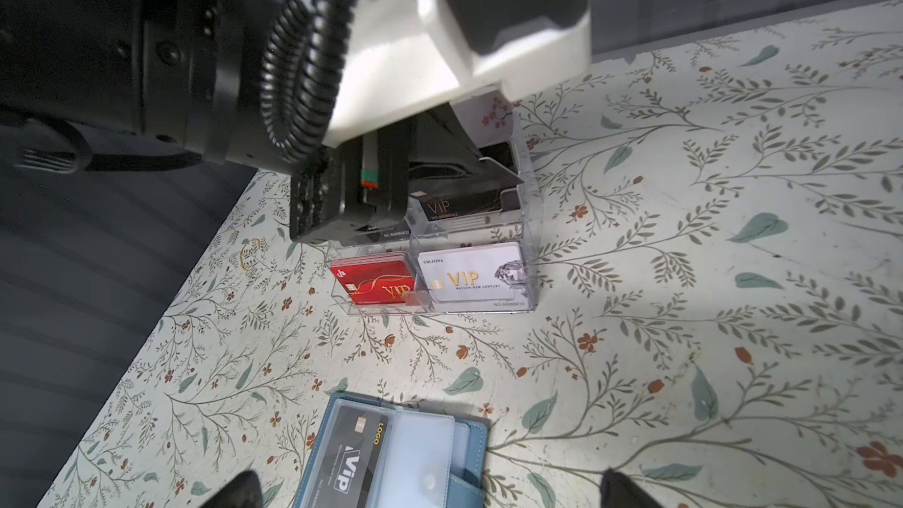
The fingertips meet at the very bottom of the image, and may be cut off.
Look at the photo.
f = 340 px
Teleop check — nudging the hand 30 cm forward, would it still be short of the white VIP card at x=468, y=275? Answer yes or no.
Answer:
No
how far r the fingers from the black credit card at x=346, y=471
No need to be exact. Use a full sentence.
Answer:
The separation between the fingertips and the black credit card at x=346, y=471 measures 21 cm.
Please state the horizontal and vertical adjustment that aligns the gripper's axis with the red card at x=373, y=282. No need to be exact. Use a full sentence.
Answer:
To line the gripper up with the red card at x=373, y=282 in its own frame, it should move 5 cm to the left and 5 cm down.
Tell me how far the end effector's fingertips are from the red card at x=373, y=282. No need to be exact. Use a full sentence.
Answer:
The red card at x=373, y=282 sits 25 cm from the gripper's fingertips.
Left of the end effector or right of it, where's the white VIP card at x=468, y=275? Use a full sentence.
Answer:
To bring the tool in line with the white VIP card at x=468, y=275, nudge it right.
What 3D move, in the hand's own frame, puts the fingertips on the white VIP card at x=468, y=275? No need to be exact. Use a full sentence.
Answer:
Measured from the fingertips in the gripper's frame, the white VIP card at x=468, y=275 lies 3 cm to the right, 3 cm down and 20 cm forward.
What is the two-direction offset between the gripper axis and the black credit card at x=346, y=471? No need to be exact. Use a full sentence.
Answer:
To line the gripper up with the black credit card at x=346, y=471 in its own frame, it should move 7 cm to the left and 15 cm down.
